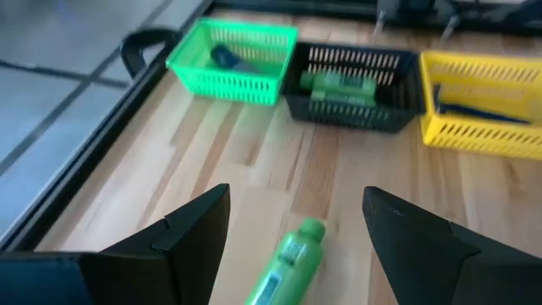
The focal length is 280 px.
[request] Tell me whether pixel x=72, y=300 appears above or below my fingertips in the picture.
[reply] In the picture, pixel x=72, y=300 is below the fingertips.
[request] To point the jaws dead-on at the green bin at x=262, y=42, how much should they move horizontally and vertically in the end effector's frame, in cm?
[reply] The sideways and vertical offset from the gripper's axis to the green bin at x=262, y=42 is 2.6 centimeters to the left and 7.3 centimeters up.
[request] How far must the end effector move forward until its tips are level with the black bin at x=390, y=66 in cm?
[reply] I'd say 27.9 centimeters.
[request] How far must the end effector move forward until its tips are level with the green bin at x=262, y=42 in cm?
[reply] I'd say 33.2 centimeters.
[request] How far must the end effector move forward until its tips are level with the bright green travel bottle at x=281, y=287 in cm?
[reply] I'd say 7.1 centimeters.
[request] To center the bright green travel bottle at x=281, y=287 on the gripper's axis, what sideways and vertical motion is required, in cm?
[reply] Shift 0.3 centimeters to the left and 11.7 centimeters down.
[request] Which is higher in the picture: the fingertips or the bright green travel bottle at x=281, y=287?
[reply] The fingertips are higher in the picture.
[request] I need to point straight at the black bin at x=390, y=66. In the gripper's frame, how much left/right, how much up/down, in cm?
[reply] The in-plane displacement from the gripper axis to the black bin at x=390, y=66 amounts to 14.3 centimeters to the right and 4.2 centimeters up.
